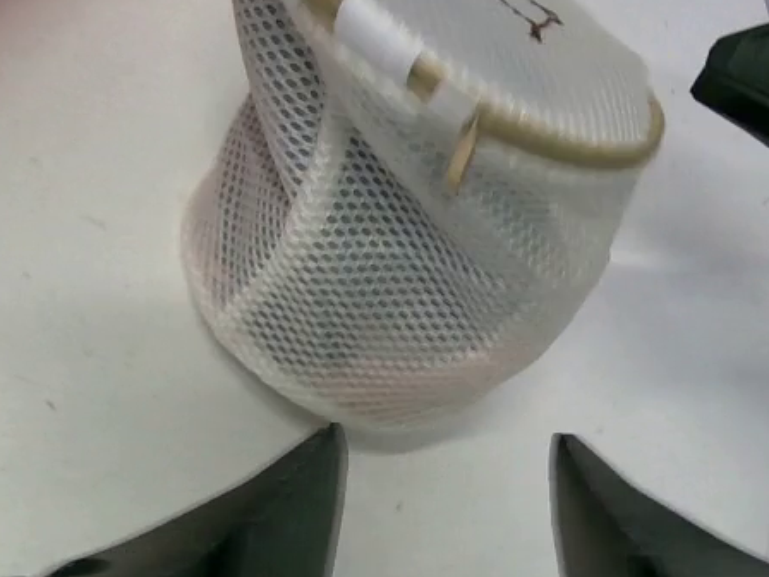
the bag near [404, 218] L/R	left
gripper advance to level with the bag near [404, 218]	9.3 centimeters
